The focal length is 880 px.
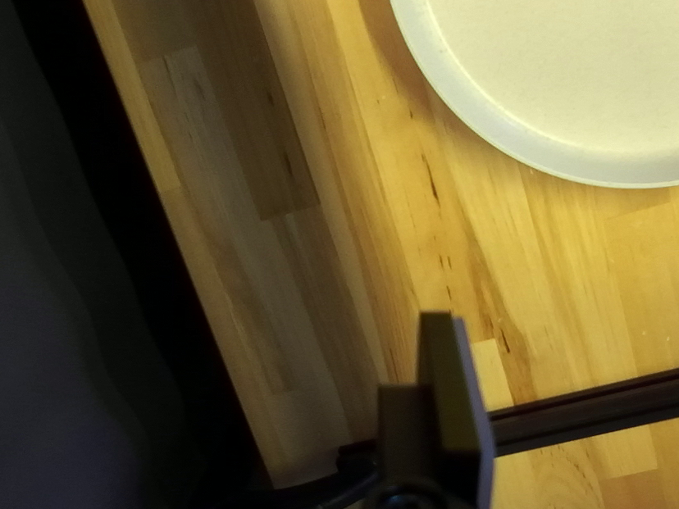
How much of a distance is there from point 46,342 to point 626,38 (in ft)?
1.200

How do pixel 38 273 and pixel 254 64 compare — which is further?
pixel 38 273

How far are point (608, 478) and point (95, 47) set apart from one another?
0.382 meters

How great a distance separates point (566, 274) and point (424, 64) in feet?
0.443

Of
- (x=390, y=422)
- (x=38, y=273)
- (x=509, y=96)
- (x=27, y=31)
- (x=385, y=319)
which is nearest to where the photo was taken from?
(x=390, y=422)

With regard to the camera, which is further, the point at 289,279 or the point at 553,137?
the point at 289,279

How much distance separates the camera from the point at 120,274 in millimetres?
640

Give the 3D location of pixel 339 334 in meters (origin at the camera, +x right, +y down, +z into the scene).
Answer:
(0.000, 0.046, 0.491)

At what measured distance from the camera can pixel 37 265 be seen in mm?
545

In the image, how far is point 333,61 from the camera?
45.1cm

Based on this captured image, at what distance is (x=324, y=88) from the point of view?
0.456m

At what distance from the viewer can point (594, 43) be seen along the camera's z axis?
1.423 feet

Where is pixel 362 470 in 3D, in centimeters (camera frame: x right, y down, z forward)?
(1.3, 12.6, 49.6)

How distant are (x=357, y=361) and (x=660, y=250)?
6.83 inches

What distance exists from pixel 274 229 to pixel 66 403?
0.575ft

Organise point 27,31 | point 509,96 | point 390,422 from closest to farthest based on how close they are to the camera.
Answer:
point 390,422 < point 509,96 < point 27,31

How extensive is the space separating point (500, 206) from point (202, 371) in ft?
0.975

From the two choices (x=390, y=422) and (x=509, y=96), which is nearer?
(x=390, y=422)

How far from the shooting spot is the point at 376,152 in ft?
1.515

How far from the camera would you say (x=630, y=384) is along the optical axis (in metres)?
0.479

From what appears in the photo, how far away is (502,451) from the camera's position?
492 millimetres

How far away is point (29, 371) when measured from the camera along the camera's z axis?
0.504m

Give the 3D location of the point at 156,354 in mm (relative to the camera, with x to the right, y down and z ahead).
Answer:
(-137, 76, 652)
